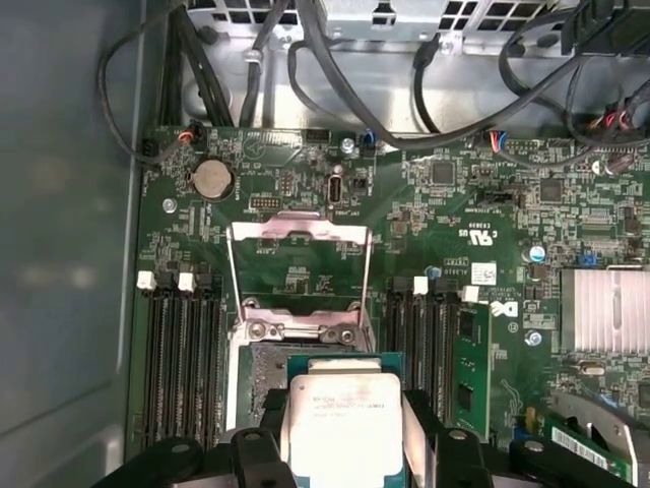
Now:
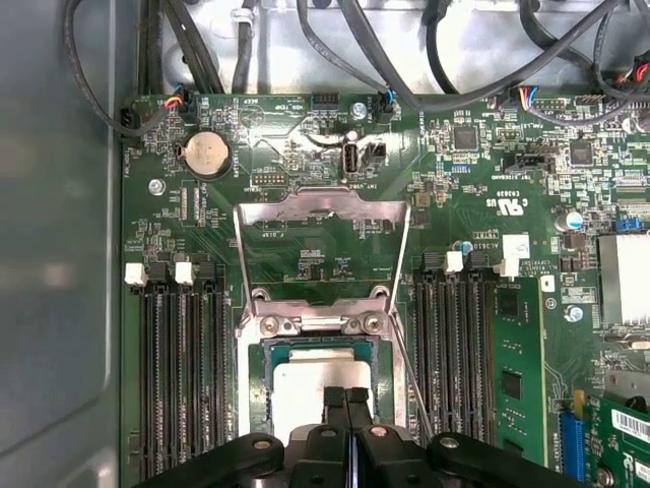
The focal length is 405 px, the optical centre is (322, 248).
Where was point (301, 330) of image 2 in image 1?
[284, 337]
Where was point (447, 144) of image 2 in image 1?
[426, 178]
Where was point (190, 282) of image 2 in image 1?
[191, 289]
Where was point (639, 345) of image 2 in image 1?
[593, 370]
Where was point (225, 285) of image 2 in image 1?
[223, 293]
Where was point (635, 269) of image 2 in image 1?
[591, 302]
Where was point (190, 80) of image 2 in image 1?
[204, 112]
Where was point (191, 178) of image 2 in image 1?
[199, 199]
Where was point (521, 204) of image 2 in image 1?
[491, 236]
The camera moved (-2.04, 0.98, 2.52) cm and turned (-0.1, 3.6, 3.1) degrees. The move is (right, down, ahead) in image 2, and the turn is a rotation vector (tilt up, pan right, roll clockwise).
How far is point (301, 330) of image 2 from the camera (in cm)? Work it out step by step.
Same point in image 1: (284, 337)
Lens distortion: small
Corrected for the turn = (284, 337) rotated by (0.1, -3.6, -3.1) degrees = (263, 340)
Disparity in x = 263 - 301 = -38 px
Pixels from centre = 263 - 322 = -59 px
Depth = (focal length * move right - pixels from centre * move ahead) / disparity = (405 * (-2.04) - (-59) * 2.52) / (-38) = (-826.2 - (-148.68)) / (-38) = -677.52 / (-38) = 17.8 cm
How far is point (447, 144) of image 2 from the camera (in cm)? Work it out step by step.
Same point in image 1: (426, 178)
Lens distortion: small
Corrected for the turn = (426, 178) rotated by (0.1, -3.6, -3.1) degrees = (395, 173)
Disparity in x = 395 - 447 = -52 px
Pixels from centre = 395 - 322 = 73 px
Depth = (focal length * move right - pixels from centre * move ahead) / disparity = (405 * (-2.04) - 73 * 2.52) / (-52) = (-826.2 - 183.96) / (-52) = -1010.16 / (-52) = 19.4 cm
